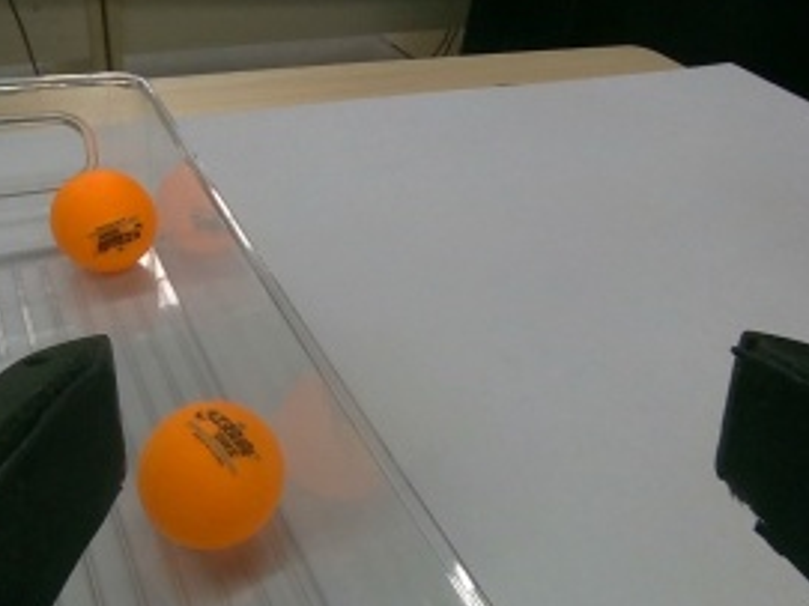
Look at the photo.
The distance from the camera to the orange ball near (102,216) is 0.24m.
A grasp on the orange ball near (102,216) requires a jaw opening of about 0.04m.
